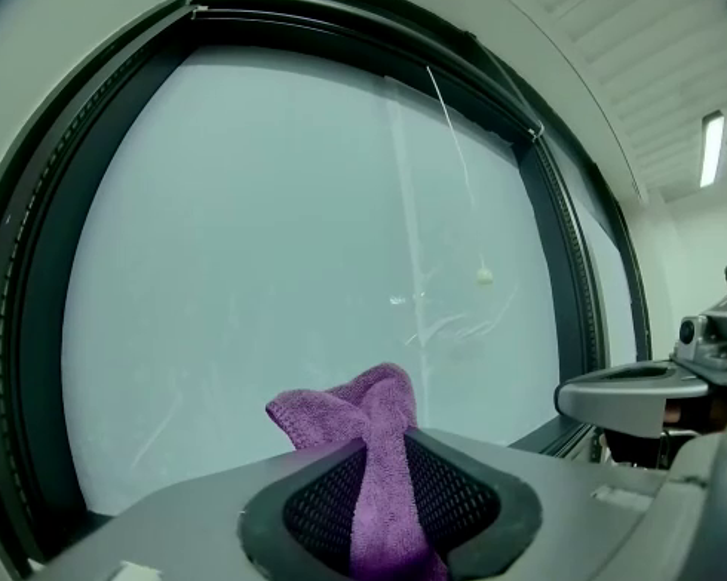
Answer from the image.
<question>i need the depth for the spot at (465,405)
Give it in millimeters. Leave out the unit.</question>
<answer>259</answer>
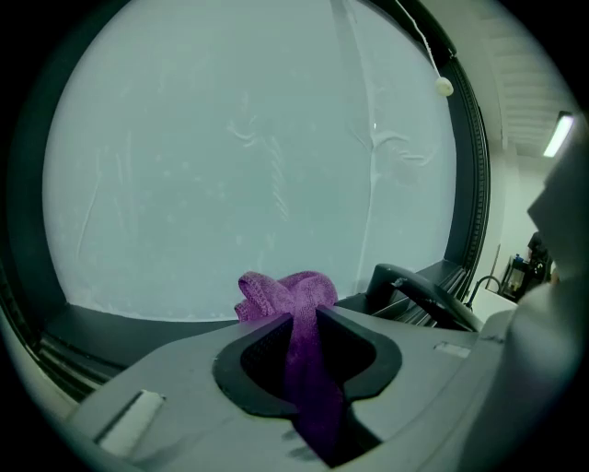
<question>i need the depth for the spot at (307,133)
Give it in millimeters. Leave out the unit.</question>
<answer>96</answer>
